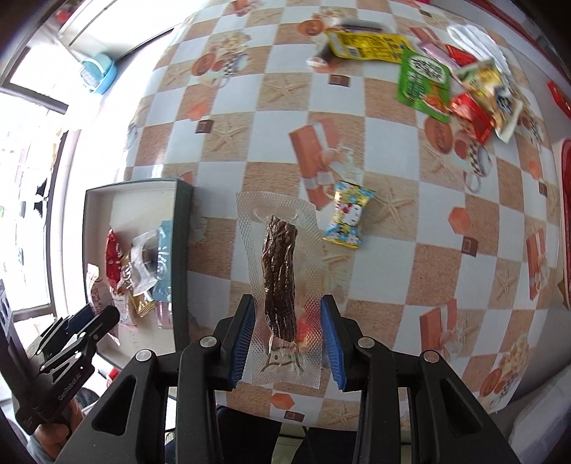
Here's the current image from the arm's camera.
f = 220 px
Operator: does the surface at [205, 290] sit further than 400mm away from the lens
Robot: no
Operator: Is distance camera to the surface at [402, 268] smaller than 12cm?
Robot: no
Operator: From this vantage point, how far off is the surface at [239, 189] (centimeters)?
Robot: Close to 26.9cm.
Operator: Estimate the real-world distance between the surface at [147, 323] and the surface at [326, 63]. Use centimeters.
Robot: Approximately 49.0cm.
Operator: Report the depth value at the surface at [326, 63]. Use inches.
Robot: Roughly 9.6in from the viewpoint.
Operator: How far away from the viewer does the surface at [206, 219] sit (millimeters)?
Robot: 277mm, roughly.
